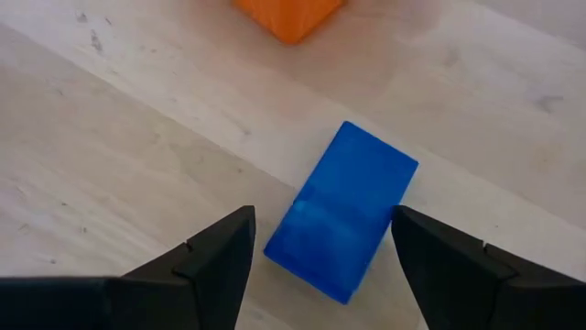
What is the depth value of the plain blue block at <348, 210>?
~4.3 in.

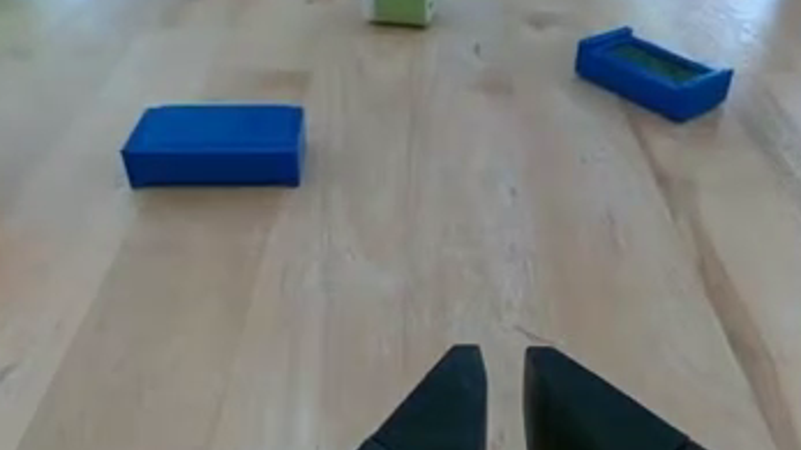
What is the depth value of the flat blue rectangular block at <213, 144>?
~10.4 in.

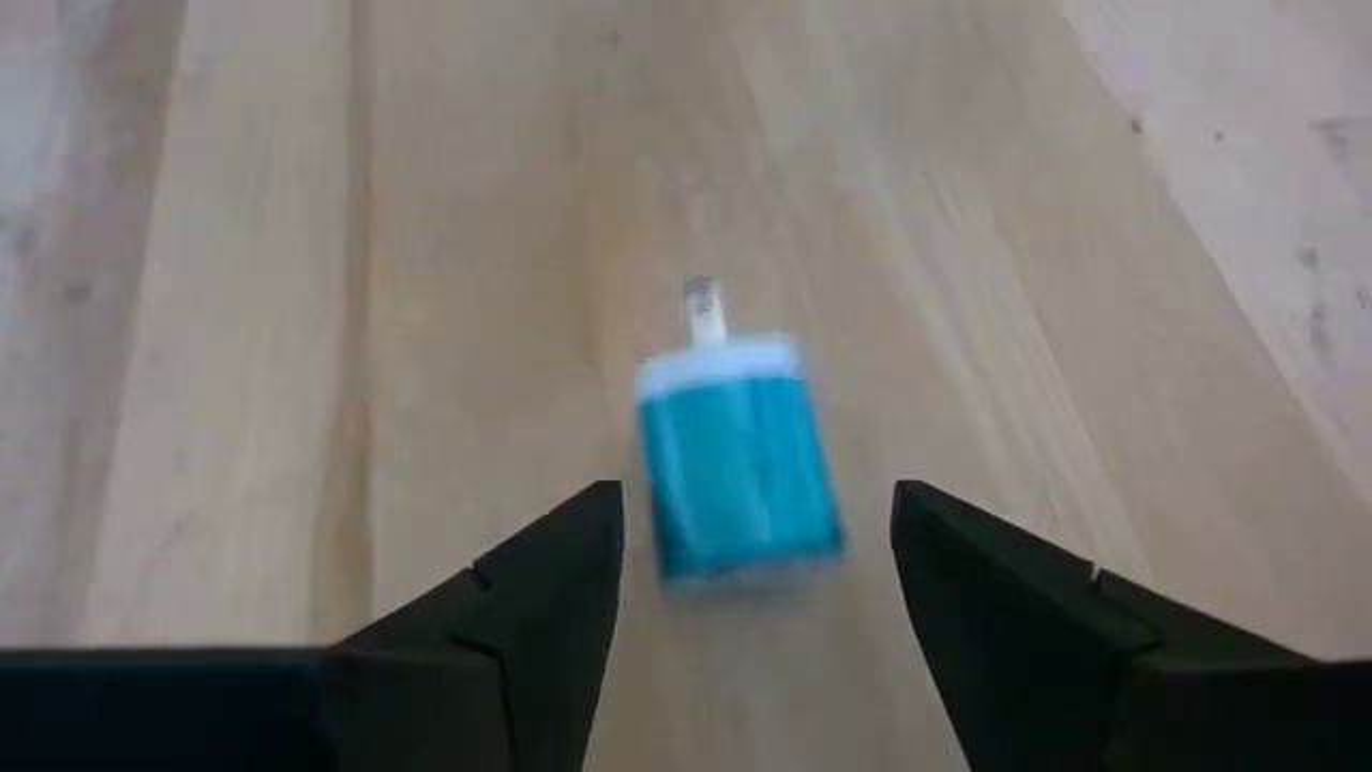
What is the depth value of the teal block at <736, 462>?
~4.0 in.

